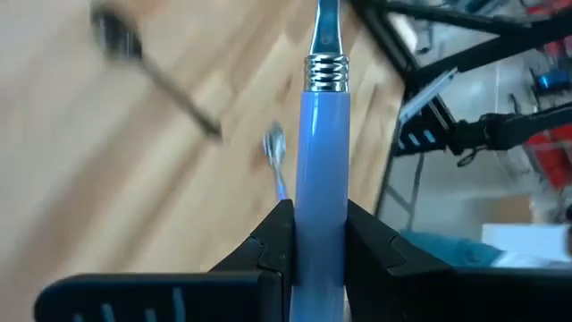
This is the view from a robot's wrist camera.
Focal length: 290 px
point (491, 57)/point (117, 129) closer to camera ... point (117, 129)
distance camera to point (400, 71) (meters) ... 0.66
point (455, 306) range from camera (meters) ... 0.04
